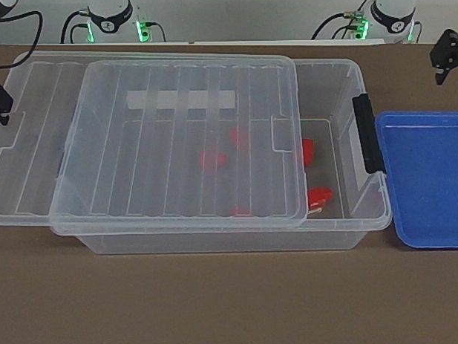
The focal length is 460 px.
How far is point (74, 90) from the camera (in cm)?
90.8
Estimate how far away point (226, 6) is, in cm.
191.7
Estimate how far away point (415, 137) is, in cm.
107.1
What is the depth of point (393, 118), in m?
1.077
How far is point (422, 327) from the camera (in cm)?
83.2
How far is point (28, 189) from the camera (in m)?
0.776
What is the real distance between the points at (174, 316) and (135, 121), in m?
0.368
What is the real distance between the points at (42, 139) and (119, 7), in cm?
54.5
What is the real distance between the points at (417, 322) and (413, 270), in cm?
9.6
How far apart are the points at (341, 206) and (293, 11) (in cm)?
119.2
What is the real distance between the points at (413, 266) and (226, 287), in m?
0.370
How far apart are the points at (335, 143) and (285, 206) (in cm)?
33.5
